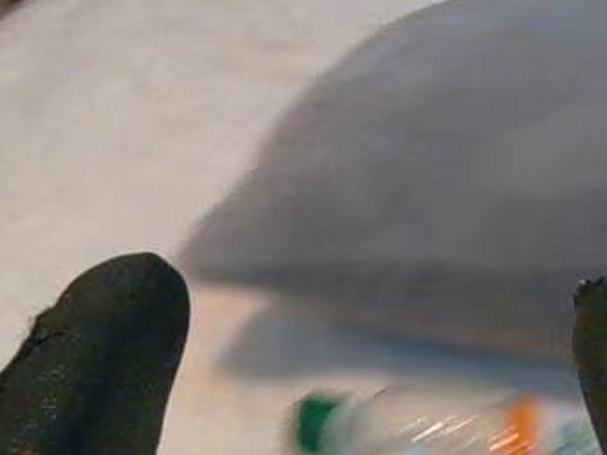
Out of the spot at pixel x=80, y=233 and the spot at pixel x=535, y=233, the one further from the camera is the spot at pixel x=80, y=233.
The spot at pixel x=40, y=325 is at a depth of 0.08 m.
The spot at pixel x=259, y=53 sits 0.78 m from the camera.
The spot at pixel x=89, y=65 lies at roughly 0.83 m from the camera.
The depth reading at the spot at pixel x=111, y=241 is 0.53 m.
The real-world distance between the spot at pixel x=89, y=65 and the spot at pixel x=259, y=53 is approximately 0.20 m.
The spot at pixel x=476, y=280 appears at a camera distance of 0.30 m.
